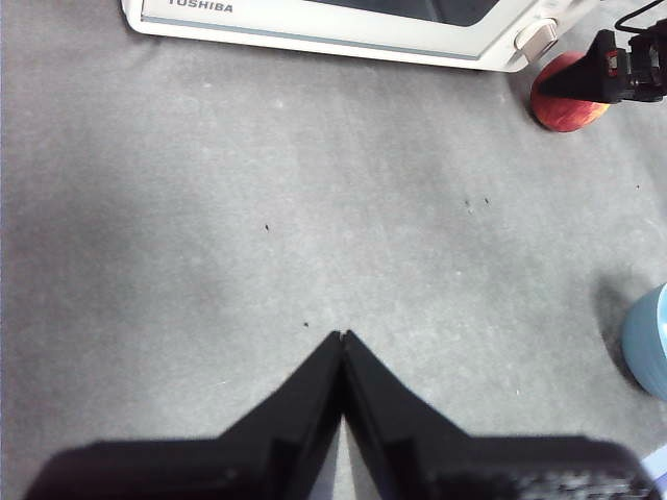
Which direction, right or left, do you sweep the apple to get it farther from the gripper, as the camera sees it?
right
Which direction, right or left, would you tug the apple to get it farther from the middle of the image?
right
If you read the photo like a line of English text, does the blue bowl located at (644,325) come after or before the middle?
after
